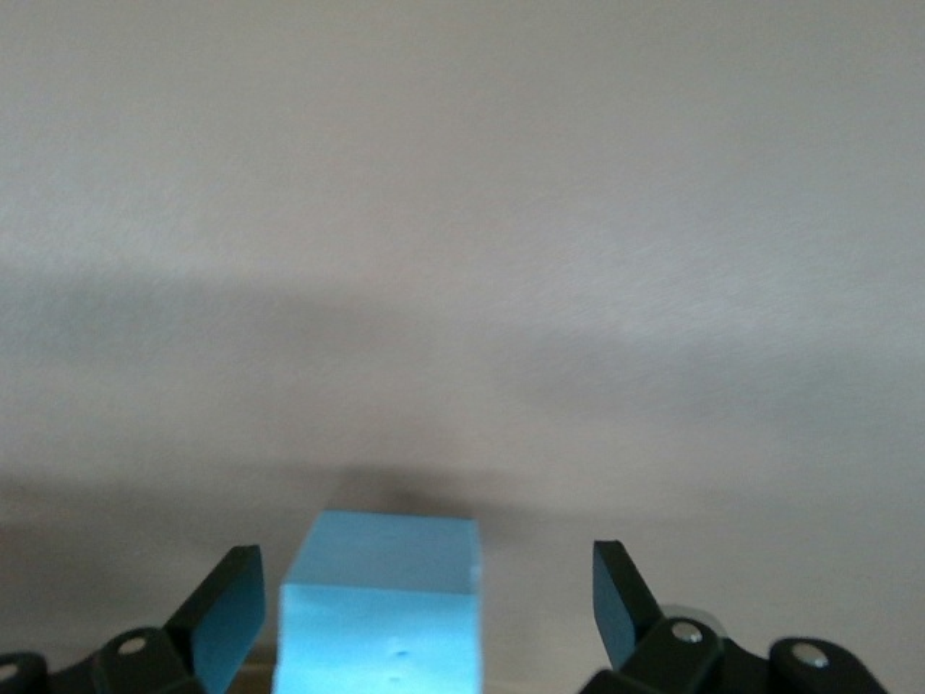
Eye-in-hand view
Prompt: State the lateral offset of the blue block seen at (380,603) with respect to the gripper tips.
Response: left by 1.3 centimeters

